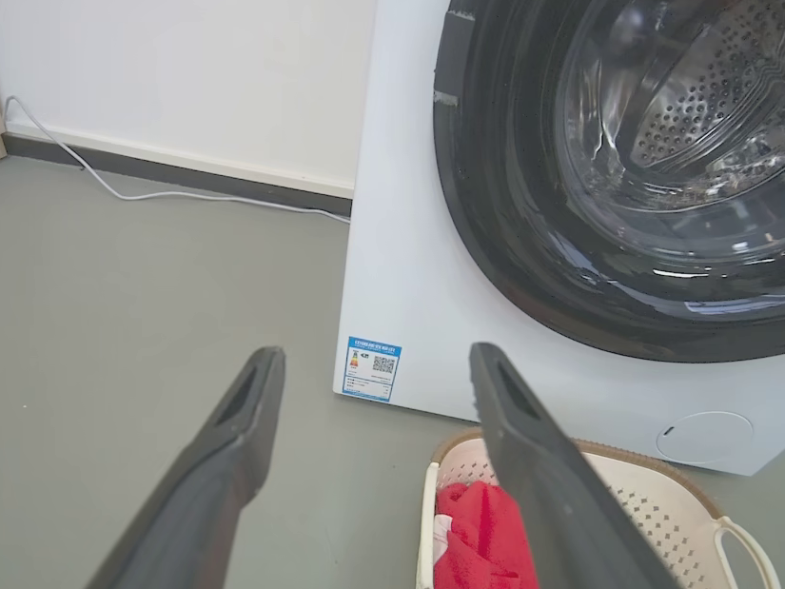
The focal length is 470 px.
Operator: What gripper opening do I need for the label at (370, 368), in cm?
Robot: roughly 6.5 centimeters
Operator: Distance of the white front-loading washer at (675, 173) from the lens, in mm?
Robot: Maybe 418 millimeters.
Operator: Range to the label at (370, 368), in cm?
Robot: It's roughly 60.2 centimeters from the lens.
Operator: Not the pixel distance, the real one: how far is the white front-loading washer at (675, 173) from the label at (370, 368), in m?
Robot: Straight line: 0.395 meters.
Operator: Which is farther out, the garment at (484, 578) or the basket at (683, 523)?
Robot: the basket
